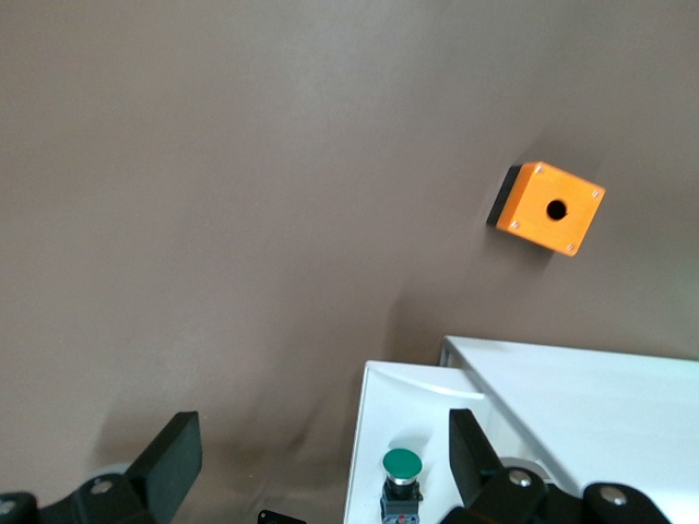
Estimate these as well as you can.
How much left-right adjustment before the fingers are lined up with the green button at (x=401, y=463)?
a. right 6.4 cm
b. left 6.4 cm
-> a
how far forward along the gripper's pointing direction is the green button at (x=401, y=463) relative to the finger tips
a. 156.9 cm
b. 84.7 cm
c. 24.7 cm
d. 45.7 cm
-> c
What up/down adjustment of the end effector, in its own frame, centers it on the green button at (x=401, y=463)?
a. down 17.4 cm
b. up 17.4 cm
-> a
